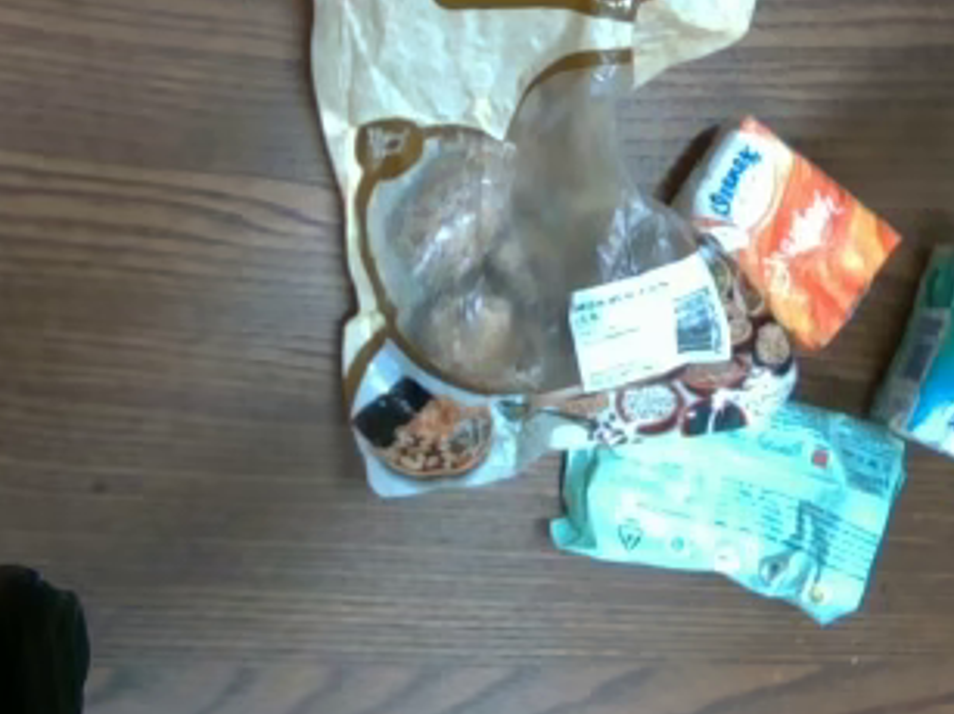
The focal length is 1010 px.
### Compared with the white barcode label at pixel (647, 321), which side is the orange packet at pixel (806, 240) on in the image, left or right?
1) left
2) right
2

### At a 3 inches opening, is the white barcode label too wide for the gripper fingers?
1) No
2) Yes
1

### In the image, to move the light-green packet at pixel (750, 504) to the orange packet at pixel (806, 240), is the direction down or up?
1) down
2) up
2

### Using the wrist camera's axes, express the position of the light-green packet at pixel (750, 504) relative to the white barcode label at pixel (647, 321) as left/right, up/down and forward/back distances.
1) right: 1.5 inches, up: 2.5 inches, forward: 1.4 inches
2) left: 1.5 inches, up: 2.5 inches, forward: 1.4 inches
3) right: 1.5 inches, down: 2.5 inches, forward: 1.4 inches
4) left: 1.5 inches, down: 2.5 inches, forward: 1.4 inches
3

